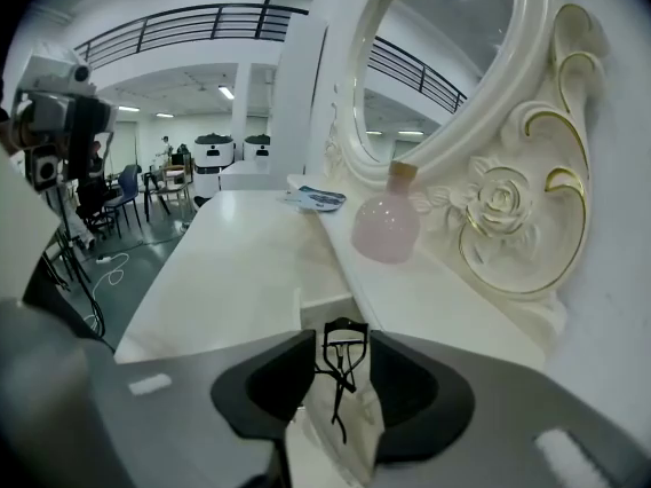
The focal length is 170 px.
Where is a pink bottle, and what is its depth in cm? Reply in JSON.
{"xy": [386, 228], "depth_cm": 17.9}
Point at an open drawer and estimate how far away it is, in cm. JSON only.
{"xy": [318, 305], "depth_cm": 15.0}
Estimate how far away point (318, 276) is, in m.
0.289
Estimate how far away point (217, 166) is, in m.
1.856
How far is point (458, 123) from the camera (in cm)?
14.9
